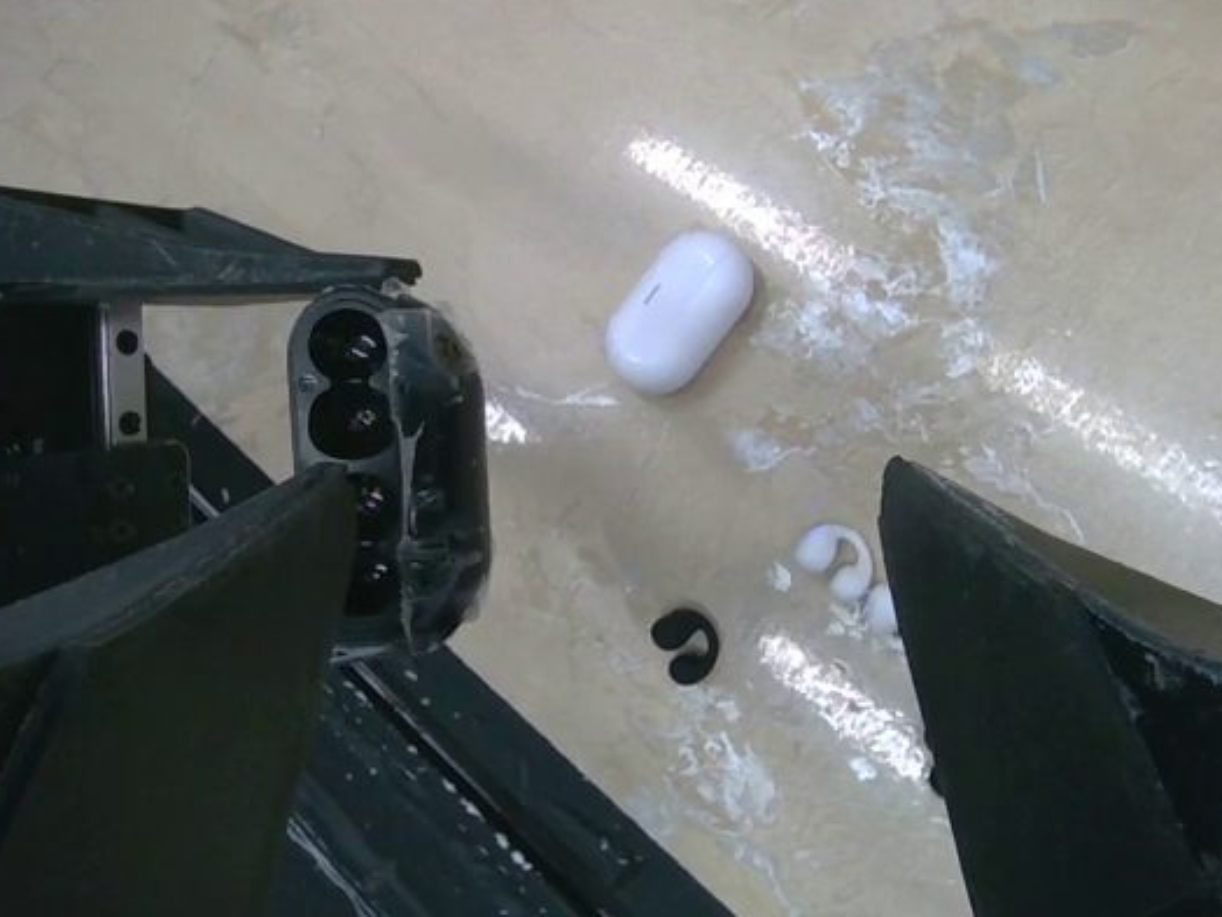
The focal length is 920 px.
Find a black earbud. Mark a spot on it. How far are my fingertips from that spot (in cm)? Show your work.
Where the fingertips would meet: pixel (613, 481), depth: about 14.9 cm
Black earbud: pixel (684, 624), depth: about 33.8 cm
Forward = object depth - fingertip depth = 33.8 - 14.9 = 18.9 cm
Right of the fingertips: about 2.4 cm
Down from the fingertips: about 7.5 cm
Straight-line distance = sqrt(forward^2 + right^2 + down^2) = sqrt(18.9^2 + 2.4^2 + 7.5^2) = 20.5 cm
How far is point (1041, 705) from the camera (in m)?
0.091
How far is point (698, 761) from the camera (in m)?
0.336
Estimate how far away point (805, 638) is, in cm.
32.8
